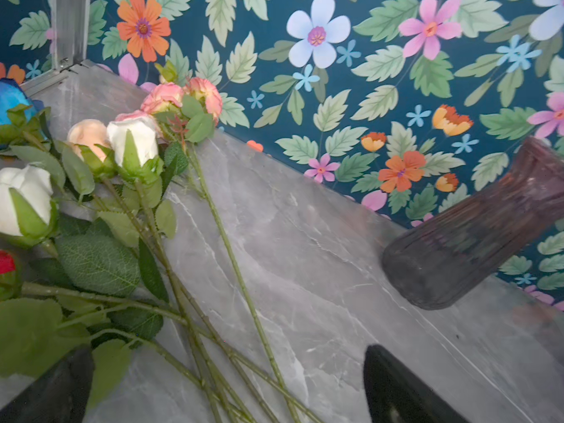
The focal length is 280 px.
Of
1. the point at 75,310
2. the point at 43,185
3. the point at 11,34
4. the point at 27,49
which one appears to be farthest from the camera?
the point at 27,49

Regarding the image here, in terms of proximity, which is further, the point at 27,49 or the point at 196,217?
the point at 27,49

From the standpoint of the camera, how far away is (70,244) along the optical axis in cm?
19.8

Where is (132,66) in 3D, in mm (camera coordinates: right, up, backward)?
(-259, 236, -436)

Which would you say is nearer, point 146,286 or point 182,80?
point 146,286

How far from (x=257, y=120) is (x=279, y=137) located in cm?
4.9

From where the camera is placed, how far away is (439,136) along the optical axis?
50.0 centimetres

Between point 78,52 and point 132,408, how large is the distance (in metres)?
0.507

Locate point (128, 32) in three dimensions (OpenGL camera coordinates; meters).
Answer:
(-0.250, 0.274, -0.406)

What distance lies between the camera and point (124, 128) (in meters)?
0.245

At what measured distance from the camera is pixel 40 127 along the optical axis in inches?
9.19

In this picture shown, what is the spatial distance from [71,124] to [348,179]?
0.457 metres

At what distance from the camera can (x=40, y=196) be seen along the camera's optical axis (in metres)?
0.195

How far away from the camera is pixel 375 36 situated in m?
0.414

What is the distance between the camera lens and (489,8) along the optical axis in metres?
0.398

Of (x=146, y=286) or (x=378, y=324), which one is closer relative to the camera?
(x=146, y=286)

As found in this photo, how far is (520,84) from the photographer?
0.456 metres

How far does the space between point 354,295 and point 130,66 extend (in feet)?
1.609

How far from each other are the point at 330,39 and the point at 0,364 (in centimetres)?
47.8

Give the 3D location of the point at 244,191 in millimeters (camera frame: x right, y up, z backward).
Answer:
(-58, 27, -396)

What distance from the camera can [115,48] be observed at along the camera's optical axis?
1.375 feet

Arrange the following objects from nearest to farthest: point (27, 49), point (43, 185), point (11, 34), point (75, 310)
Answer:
1. point (75, 310)
2. point (43, 185)
3. point (11, 34)
4. point (27, 49)

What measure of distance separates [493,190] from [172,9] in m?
0.483
